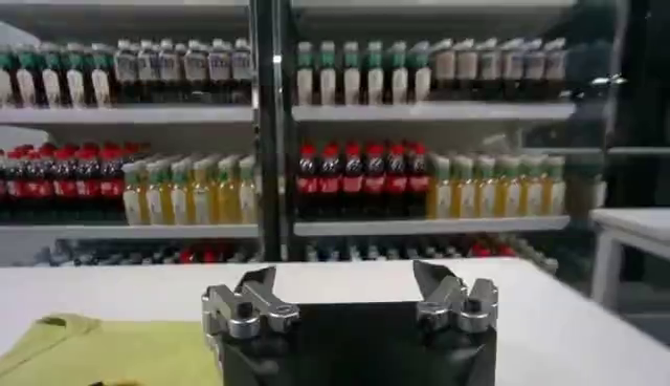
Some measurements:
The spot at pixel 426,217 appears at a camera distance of 1144 mm.
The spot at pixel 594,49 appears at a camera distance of 1028 mm.
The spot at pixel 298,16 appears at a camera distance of 1141 mm.
